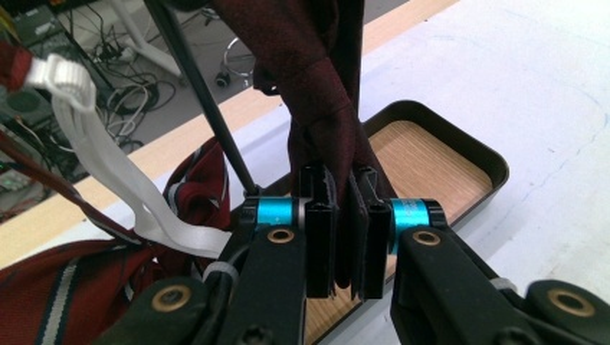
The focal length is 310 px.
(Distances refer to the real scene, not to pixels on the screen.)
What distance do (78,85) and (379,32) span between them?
372 millimetres

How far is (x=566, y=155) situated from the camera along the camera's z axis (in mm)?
232

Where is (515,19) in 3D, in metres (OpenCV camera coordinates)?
(0.230, -0.165, 0.334)

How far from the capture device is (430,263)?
0.061 metres

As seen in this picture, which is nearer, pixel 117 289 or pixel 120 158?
pixel 120 158

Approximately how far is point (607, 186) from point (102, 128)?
297 mm

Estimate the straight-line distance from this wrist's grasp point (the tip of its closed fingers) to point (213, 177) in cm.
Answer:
8.1

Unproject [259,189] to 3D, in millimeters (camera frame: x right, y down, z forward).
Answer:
(-31, 13, 219)

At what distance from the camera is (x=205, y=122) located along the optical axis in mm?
333

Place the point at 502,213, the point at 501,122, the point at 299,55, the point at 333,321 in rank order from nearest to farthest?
1. the point at 299,55
2. the point at 333,321
3. the point at 502,213
4. the point at 501,122

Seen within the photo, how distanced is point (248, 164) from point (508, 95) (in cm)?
23.8

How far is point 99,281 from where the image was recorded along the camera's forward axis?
11.3 cm

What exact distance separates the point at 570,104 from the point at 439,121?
0.126m

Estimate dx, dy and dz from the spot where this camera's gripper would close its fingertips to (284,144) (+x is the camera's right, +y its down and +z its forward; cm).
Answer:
(-2.8, -3.0, 16.5)

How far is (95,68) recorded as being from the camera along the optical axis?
4.243ft

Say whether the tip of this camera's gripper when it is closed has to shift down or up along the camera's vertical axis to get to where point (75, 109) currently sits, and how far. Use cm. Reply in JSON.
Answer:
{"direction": "up", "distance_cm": 2.1}

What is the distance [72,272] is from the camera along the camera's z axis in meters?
0.110

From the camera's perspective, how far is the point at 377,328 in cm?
18.3

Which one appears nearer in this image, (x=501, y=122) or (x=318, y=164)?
(x=318, y=164)

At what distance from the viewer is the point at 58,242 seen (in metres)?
0.250

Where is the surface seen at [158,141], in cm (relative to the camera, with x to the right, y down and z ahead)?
(-15.2, -3.1, 32.6)

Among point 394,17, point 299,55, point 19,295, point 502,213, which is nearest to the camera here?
point 299,55

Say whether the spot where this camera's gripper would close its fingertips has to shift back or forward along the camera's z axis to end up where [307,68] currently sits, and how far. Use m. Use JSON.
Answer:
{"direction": "back", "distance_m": 0.034}

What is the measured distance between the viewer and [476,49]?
314 millimetres

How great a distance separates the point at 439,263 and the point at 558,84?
0.308m

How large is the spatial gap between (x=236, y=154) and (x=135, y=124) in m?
1.311

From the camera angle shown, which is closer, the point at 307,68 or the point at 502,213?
the point at 307,68
